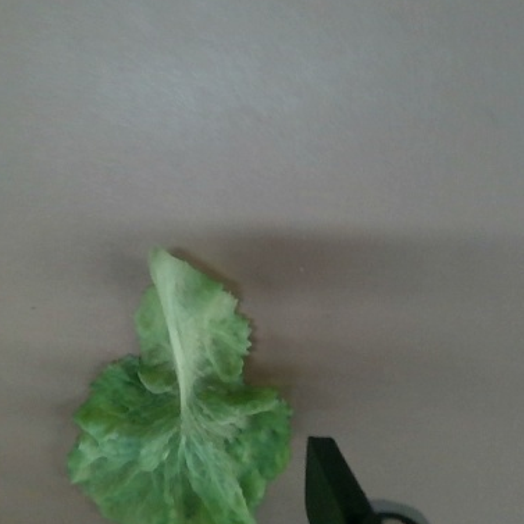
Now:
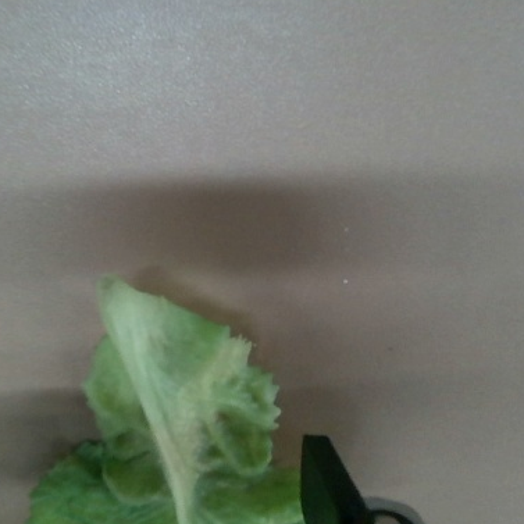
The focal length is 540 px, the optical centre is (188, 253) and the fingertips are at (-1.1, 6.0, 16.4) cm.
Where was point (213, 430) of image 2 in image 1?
[208, 349]
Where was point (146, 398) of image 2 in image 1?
[170, 323]
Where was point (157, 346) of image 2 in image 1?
[179, 290]
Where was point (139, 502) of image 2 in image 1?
[158, 391]
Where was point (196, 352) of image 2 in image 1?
[201, 296]
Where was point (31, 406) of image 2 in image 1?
[98, 327]
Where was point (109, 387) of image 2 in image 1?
[148, 318]
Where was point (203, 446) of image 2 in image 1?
[201, 358]
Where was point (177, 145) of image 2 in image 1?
[205, 175]
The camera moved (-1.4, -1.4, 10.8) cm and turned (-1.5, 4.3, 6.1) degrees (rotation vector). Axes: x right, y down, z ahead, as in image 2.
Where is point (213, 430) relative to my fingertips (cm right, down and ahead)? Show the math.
Same point in image 1: (208, 349)
Lens distortion: small
With the camera's turn undone = (208, 349) rotated by (1.5, -4.3, -6.1) degrees = (177, 334)
Shift in y = 334 − 430 = -96 px
Pixels from centre = 334 − 253 = 81 px
Depth = (focal length × move down − pixels from centre × move ahead) ÷ shift = (540 × (-1.4) − 81 × 10.8) ÷ (-96) = (-756 − 874.8) ÷ (-96) = -1630.8 ÷ (-96) = 17.0 cm
Right of the camera = (x − centre x) × depth ÷ focal length = (213 − 188) × 17.0 ÷ 540 = 0.8 cm
Down from the camera = (y − centre y) × depth ÷ focal length = (430 − 253) × 17.0 ÷ 540 = 5.6 cm
Offset = (right, down, depth) − fingertips = (0.8, 5.6, 17.0) − (-1.1, 6.0, 16.4) = (1.9, -0.4, 0.6) cm
Between the fingers? maybe
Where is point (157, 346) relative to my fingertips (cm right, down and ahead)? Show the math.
Same point in image 1: (179, 290)
Lens distortion: small
With the camera's turn undone = (179, 290) rotated by (1.5, -4.3, -6.1) degrees = (142, 279)
Shift in y = 279 − 346 = -67 px
Pixels from centre = 279 − 253 = 26 px
Depth = (focal length × move down − pixels from centre × move ahead) ÷ shift = (540 × (-1.4) − 26 × 10.8) ÷ (-67) = (-756 − 280.8) ÷ (-67) = -1036.8 ÷ (-67) = 15.5 cm
Right of the camera = (x − centre x) × depth ÷ focal length = (157 − 188) × 15.5 ÷ 540 = -0.9 cm
Down from the camera = (y − centre y) × depth ÷ focal length = (346 − 253) × 15.5 ÷ 540 = 2.7 cm
Offset = (right, down, depth) − fingertips = (-0.9, 2.7, 15.5) − (-1.1, 6.0, 16.4) = (0.2, -3.3, -0.9) cm
Between the fingers? no
